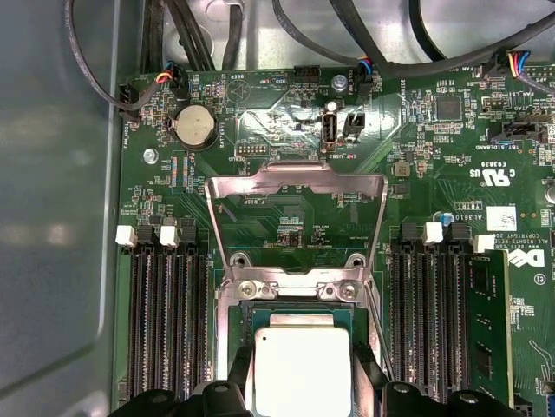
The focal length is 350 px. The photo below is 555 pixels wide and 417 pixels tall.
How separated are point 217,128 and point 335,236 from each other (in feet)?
0.257

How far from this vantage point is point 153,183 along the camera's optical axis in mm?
172

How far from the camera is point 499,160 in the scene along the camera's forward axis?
16.0 centimetres

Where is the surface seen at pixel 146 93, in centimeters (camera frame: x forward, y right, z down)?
(15.9, -6.0, -5.6)

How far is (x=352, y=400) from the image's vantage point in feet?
0.481

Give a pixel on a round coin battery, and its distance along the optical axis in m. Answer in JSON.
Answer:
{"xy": [195, 128], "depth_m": 0.166}

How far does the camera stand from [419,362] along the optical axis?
15.4 centimetres

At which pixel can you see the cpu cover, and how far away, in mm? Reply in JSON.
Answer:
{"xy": [295, 176], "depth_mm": 161}

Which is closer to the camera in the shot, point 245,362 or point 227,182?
point 245,362

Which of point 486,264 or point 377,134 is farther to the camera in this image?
point 377,134

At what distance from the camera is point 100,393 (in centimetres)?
16.1

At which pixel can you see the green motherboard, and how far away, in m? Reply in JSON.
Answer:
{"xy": [434, 148], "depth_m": 0.163}

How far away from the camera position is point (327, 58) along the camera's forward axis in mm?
183

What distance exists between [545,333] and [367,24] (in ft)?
0.570

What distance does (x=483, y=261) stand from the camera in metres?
0.140

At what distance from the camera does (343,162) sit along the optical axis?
6.52 inches

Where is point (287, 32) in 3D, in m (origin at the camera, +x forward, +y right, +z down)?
(0.188, 0.006, -0.100)

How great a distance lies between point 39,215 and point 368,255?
137 millimetres

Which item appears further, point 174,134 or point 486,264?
point 174,134

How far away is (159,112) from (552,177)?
0.191 meters
